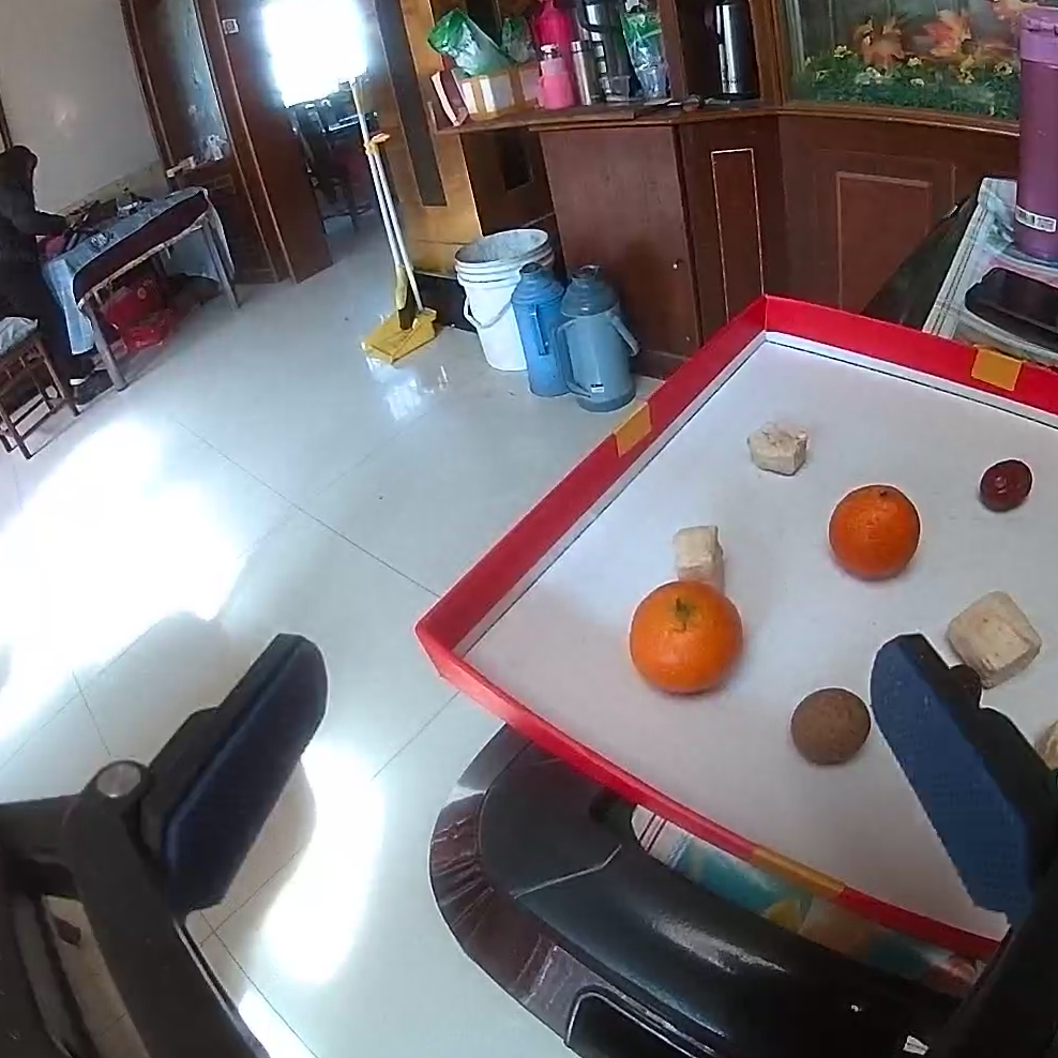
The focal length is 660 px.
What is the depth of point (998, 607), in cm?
18.0
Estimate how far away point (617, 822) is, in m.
0.18
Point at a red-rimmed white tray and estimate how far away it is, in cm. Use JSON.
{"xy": [906, 409], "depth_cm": 30.5}
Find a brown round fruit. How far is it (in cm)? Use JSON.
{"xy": [829, 723], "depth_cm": 16.9}
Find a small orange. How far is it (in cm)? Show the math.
Position in the image: (686, 631)
Opposite edges: (630, 637), (741, 637)
Size in the image = 741 - 630 = 111 px
Physical size ≈ 3.4 cm
Depth = focal length × physical size / size in the image = 660 × 3.4 / 111 = 20.2 cm
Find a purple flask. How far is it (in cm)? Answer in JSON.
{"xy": [1055, 36], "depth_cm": 35.1}
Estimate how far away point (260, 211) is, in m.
3.15
